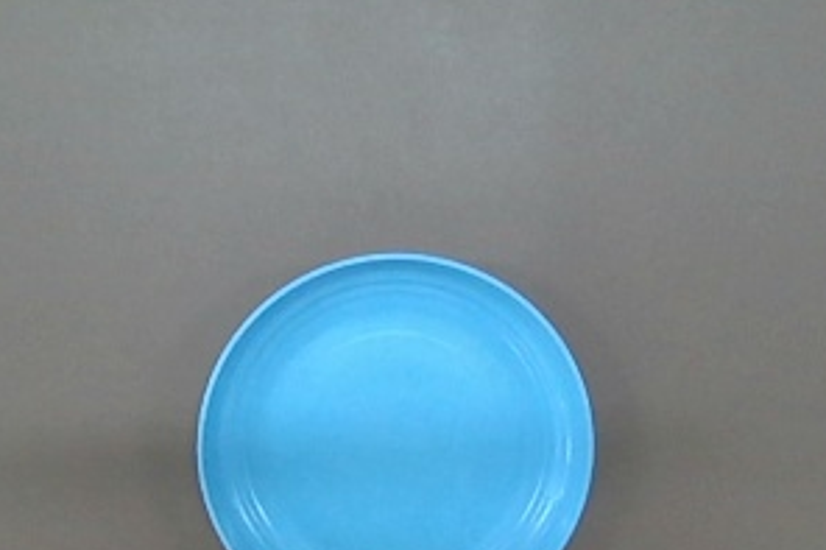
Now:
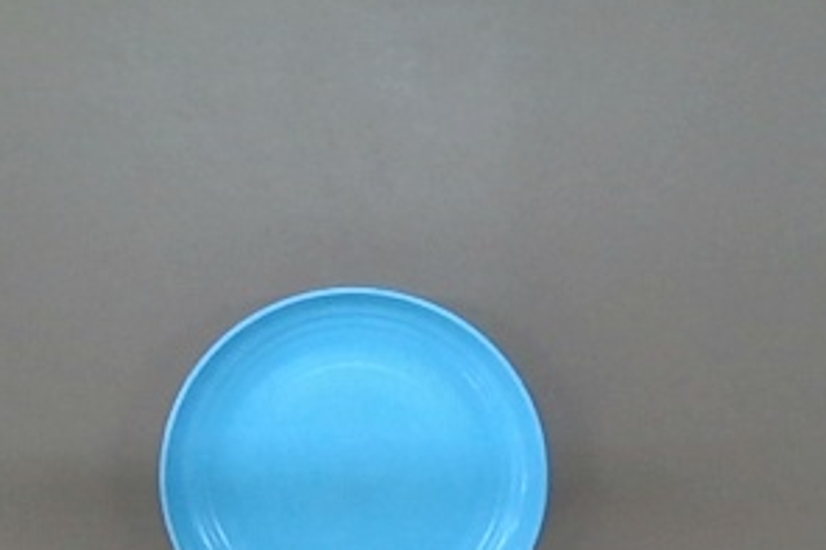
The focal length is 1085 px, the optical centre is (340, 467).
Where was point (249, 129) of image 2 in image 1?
[281, 92]
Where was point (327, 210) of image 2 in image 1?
[363, 174]
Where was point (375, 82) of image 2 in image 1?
[410, 40]
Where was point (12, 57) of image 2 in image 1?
[34, 22]
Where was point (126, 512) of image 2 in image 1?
[162, 489]
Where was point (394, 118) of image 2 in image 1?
[430, 77]
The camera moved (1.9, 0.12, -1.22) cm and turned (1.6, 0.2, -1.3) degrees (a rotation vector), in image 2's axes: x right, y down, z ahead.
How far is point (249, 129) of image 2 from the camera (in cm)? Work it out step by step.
In image 1: (281, 92)
Lens distortion: small
With the camera's turn undone = (281, 92) rotated by (-1.6, -0.2, 1.3) degrees = (286, 124)
Shift in x = 286 - 249 = 37 px
Pixels from centre = 286 - 340 = -54 px
Depth = (focal length * move right - pixels from centre * move ahead) / shift = (1085 * 1.9 - (-54) * (-1.22)) / 37 = (2061.5 - 65.88) / 37 = 1995.62 / 37 = 53.9 cm
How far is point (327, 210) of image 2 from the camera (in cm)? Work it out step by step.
In image 1: (363, 174)
Lens distortion: small
With the camera's turn undone = (363, 174) rotated by (-1.6, -0.2, 1.3) degrees = (365, 207)
Shift in x = 365 - 327 = 38 px
Pixels from centre = 365 - 340 = 25 px
Depth = (focal length * move right - pixels from centre * move ahead) / shift = (1085 * 1.9 - 25 * (-1.22)) / 38 = (2061.5 - (-30.5)) / 38 = 2092 / 38 = 55.1 cm
